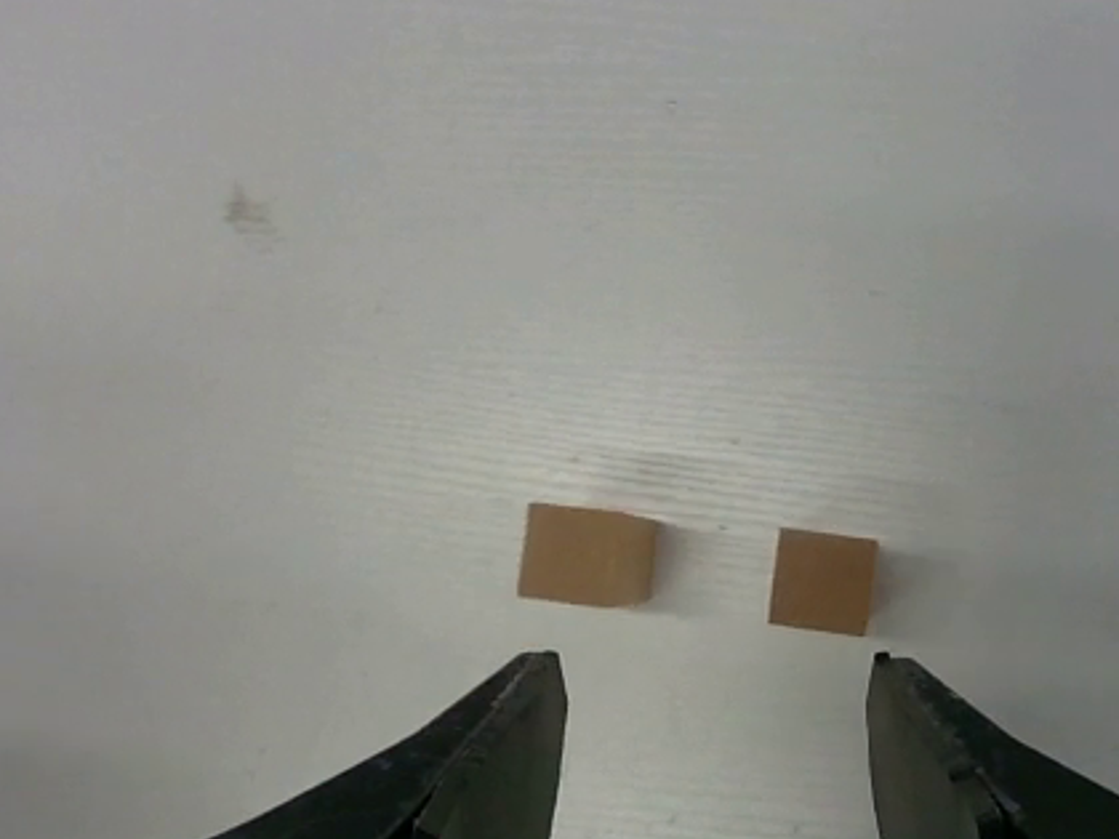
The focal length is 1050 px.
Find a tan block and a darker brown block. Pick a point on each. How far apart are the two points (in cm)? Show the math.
Tan block: pixel (587, 555), depth ≈ 26.6 cm
Darker brown block: pixel (821, 573), depth ≈ 27.0 cm
Offset in the image plane ≈ 6.0 cm
Depth offset = 27.0 - 26.6 = 0.4 cm
Distance = √(offset in the image plane² + depth offset²) = √(6.0² + 0.4²) = 6.0 cm
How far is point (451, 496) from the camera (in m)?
0.32
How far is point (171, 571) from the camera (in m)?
0.33
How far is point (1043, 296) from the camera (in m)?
0.30
